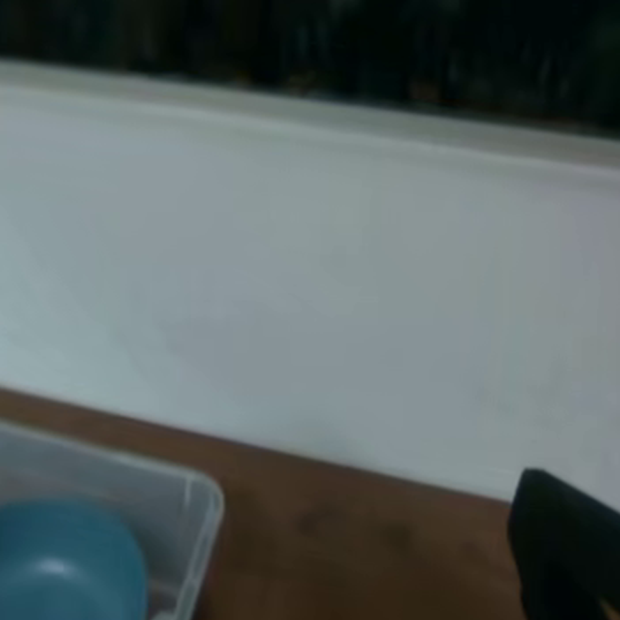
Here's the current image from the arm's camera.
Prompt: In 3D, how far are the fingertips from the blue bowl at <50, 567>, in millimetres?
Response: I estimate 435 mm.

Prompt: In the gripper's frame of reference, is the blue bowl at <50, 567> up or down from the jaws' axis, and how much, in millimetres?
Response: It's 318 mm down.

